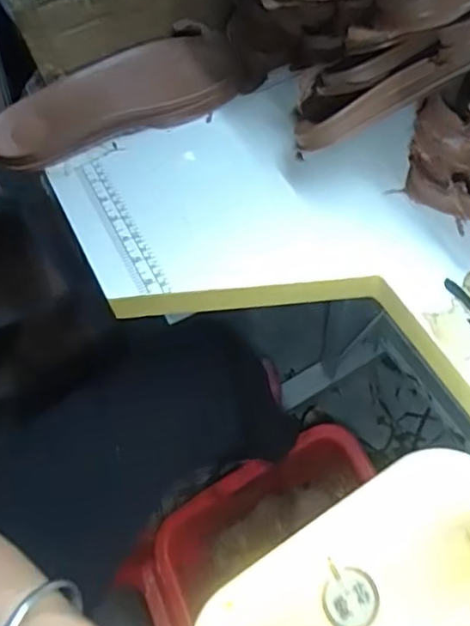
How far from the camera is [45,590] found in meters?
0.330

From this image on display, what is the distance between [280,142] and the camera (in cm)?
62.8

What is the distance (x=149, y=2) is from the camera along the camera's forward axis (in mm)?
618

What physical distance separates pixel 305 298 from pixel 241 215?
23.5 cm

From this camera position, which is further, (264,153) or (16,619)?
(264,153)

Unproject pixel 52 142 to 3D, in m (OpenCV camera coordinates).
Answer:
(-0.185, -0.176, 0.581)

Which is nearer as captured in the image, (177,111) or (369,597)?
(369,597)

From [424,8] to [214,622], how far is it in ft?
1.280

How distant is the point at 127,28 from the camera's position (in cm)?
63.3

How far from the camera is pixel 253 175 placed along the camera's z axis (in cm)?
66.1

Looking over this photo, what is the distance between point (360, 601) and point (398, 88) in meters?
0.401

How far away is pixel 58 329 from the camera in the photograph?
1.140 metres

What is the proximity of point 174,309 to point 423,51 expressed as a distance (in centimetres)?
29.4

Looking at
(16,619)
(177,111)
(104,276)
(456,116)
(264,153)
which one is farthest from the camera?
(264,153)

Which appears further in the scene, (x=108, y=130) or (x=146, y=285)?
(x=108, y=130)

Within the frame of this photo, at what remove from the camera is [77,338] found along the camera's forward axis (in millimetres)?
1158

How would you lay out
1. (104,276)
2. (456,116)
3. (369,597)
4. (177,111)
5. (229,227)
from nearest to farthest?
(369,597)
(456,116)
(104,276)
(177,111)
(229,227)

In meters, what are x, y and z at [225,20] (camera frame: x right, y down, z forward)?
(-0.011, -0.331, 0.619)

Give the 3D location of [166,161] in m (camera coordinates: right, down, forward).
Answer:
(-0.075, -0.167, 0.620)

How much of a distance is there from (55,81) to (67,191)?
149mm

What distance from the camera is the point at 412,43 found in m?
0.430

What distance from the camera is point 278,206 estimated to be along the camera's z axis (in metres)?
0.697

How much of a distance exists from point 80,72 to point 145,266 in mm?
262
